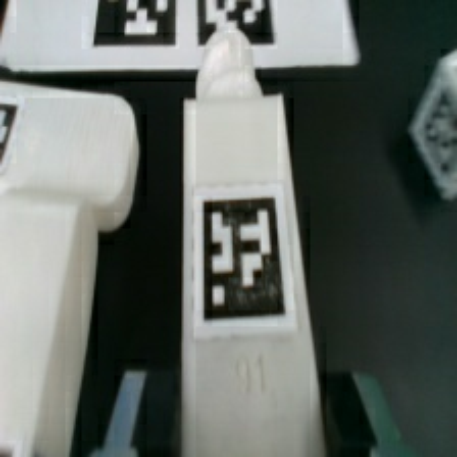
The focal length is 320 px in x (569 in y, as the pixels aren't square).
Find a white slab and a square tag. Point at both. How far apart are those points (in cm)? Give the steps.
White slab: pixel (39, 35), depth ≈ 19.5 cm
Square tag: pixel (149, 23), depth ≈ 20.4 cm
Gap in the image plane ≈ 6.5 cm
Depth gap = 20.4 − 19.5 = 0.9 cm
Straight-line distance = √(gap in the image plane² + depth gap²) = √(6.5² + 0.9²) = 6.6 cm
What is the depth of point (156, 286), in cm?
15.2
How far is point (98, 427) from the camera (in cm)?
13.2
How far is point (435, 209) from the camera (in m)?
0.17
